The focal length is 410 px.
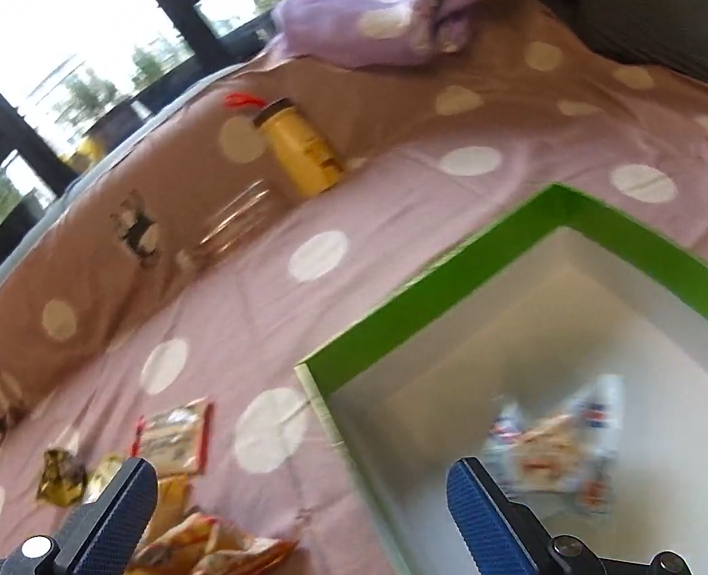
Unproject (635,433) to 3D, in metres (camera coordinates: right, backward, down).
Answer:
(0.153, -0.172, 0.069)

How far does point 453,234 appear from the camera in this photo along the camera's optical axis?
343 mm

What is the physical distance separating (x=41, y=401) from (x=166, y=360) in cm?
32.2

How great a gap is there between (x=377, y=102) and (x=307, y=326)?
0.347 meters

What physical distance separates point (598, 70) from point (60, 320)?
35.53 inches

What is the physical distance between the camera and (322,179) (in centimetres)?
50.2

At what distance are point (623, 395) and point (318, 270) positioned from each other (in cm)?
28.5

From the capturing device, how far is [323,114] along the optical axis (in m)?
0.517

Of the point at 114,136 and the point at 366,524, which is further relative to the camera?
the point at 114,136

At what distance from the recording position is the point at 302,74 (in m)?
0.504

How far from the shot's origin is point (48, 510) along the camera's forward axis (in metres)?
0.315

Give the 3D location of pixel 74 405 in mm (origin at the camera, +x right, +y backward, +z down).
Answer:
(-368, -435, 146)

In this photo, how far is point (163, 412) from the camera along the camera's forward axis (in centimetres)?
33.8

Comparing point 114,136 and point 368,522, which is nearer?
point 368,522

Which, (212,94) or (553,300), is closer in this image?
(553,300)

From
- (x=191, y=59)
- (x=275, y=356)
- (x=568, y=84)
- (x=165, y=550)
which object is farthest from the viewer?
(x=191, y=59)

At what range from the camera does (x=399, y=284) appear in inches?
12.91

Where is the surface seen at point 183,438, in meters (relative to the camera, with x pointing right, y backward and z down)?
(-0.141, -0.305, 0.123)

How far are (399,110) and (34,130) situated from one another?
100.3 centimetres

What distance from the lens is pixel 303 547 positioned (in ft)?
0.676

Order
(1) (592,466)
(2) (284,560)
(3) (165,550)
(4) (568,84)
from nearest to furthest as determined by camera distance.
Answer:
(1) (592,466) < (3) (165,550) < (2) (284,560) < (4) (568,84)

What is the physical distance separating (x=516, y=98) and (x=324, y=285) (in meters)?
0.388

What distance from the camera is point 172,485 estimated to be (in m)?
0.267
